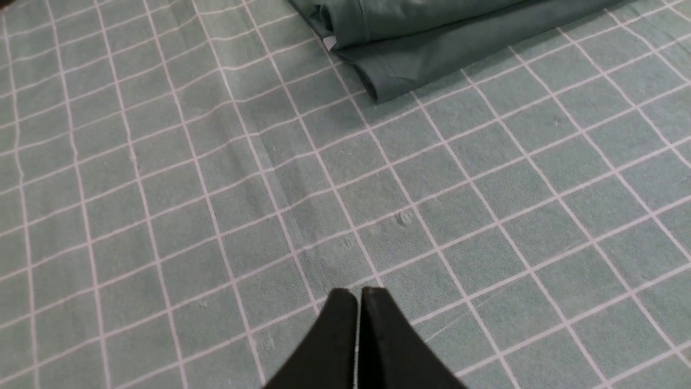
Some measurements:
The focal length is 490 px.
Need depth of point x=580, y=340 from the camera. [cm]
30.3 cm, roughly.

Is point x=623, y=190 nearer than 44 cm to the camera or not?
Yes.

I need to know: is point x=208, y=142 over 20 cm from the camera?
Yes.

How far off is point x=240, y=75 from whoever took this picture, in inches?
That's 17.5 in.

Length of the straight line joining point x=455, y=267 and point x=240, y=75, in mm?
I'd say 258 mm.

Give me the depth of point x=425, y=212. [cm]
35.7 cm or so.

